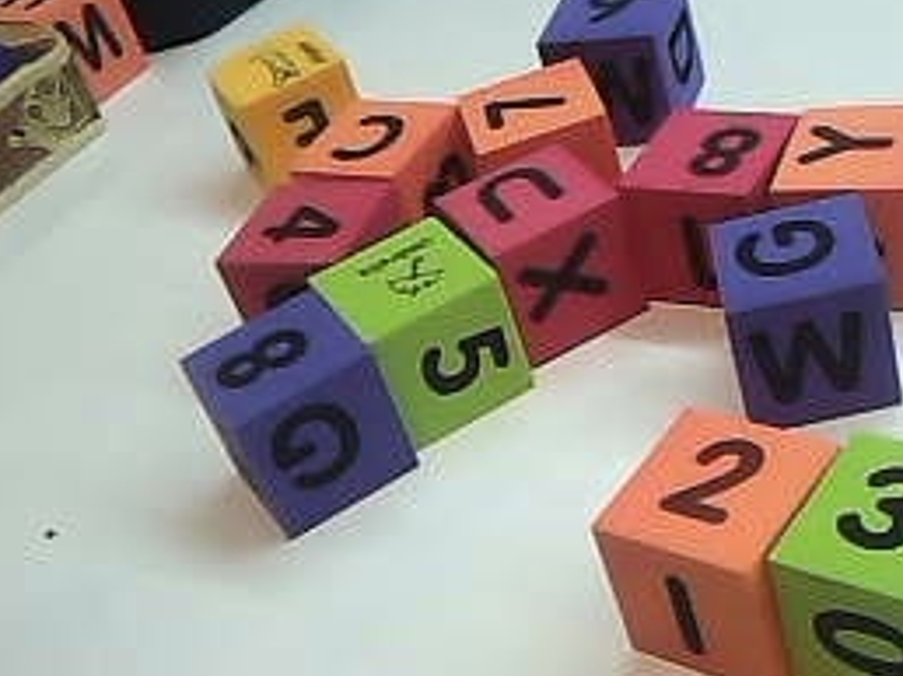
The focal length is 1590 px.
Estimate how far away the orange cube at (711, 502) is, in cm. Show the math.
Physical size ≈ 7.1 cm
Edge pixels: (682, 665), (728, 413)
Size in the image = √((728 − 682)² + (665 − 413)²) = 256 px
Depth = focal length × physical size ÷ size in the image = 1590 × 7.1 ÷ 256 = 44.1 cm
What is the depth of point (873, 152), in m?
0.527
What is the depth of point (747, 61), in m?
0.700
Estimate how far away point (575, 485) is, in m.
0.513
